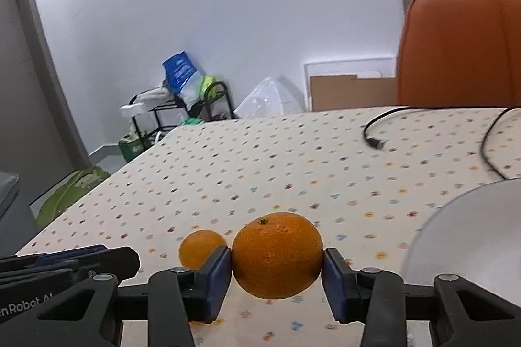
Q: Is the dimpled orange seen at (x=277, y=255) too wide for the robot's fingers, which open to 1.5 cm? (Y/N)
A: Y
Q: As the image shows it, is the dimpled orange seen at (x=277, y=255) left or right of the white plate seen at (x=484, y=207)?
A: left
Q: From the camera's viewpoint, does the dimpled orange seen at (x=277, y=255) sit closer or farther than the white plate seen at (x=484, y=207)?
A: closer
